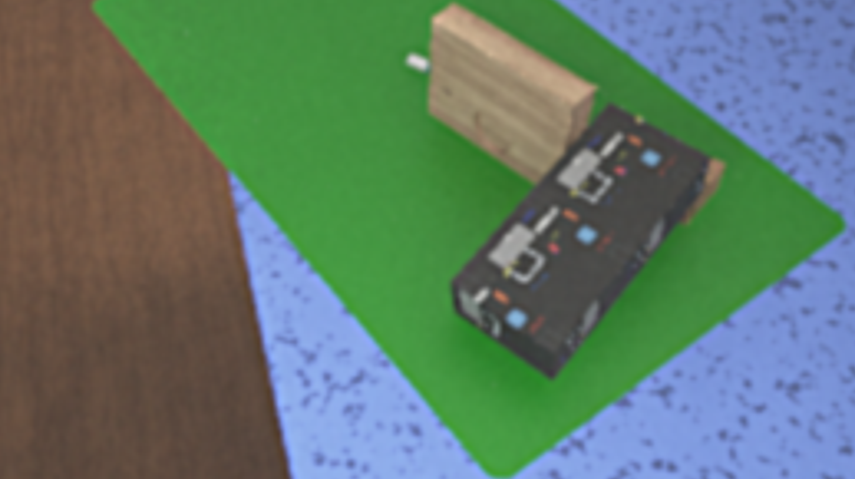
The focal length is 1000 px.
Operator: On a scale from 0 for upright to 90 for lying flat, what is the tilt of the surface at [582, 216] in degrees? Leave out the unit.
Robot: 80
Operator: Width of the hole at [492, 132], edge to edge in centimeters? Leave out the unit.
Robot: 4.0
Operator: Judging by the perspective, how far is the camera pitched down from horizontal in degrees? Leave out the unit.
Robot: 52
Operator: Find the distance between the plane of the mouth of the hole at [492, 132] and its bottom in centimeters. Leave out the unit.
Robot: 0.6
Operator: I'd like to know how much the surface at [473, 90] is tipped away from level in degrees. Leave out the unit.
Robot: 90
